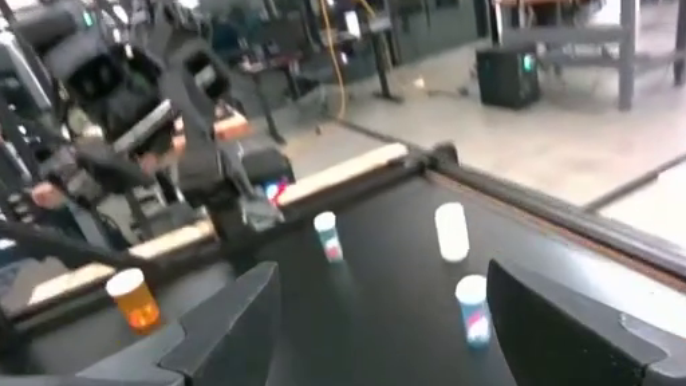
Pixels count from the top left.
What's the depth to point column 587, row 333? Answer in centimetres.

7

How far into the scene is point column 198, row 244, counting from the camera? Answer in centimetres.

64

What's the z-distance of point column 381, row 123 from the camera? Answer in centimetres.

345

